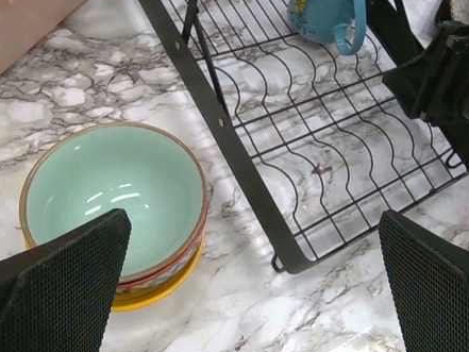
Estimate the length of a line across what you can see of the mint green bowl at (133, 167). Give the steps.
Physical size ≈ 12.1 cm
Opposite edges: (35, 165), (201, 229)
Size in the image = √((201 − 35)² + (229 − 165)²) = 178 px
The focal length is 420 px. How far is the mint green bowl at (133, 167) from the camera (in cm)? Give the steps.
Depth = focal length × physical size / size in the image = 420 × 12.1 / 178 = 28.6 cm
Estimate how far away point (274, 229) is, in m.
0.378
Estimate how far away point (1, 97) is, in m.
0.395
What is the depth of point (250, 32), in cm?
52.2
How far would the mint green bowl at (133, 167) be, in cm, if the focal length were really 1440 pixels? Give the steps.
Depth = focal length × physical size / size in the image = 1440 × 12.1 / 178 = 97.9 cm
